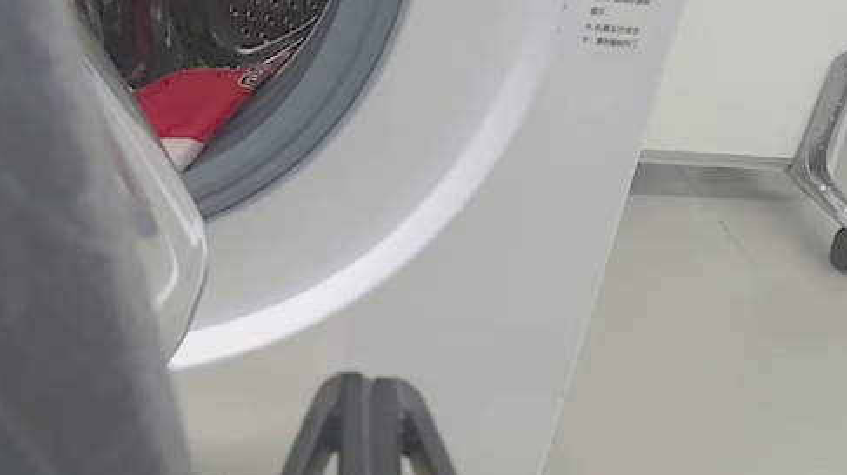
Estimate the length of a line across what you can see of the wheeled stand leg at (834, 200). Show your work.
Real size ≈ 24.8 cm
Edges: (820, 90), (844, 271)
Size in pixels = √((844 - 820)² + (271 - 90)²) = 183 px
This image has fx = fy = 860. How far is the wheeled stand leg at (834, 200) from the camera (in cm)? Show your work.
Depth = focal length × real size / size in pixels = 860 × 24.8 / 183 = 116.5 cm
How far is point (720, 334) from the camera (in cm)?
96.7
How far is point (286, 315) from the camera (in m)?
0.460
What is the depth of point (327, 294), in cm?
45.8
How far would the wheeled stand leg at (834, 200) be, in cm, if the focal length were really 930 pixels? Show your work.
Depth = focal length × real size / size in pixels = 930 × 24.8 / 183 = 126.0 cm
